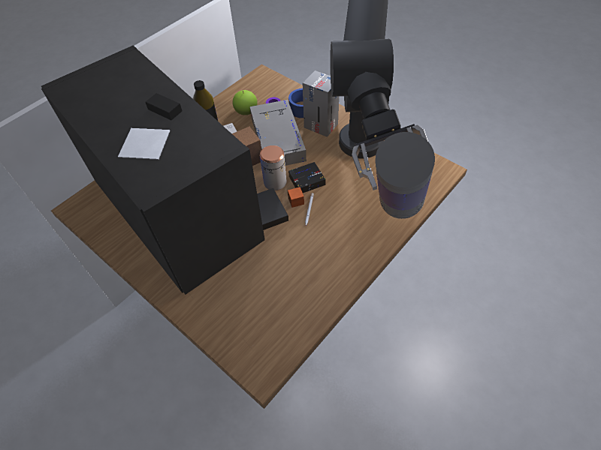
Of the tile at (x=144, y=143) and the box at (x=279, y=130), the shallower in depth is the tile.
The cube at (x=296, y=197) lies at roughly 1271 mm from the camera.
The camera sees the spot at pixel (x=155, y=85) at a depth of 1102 mm.
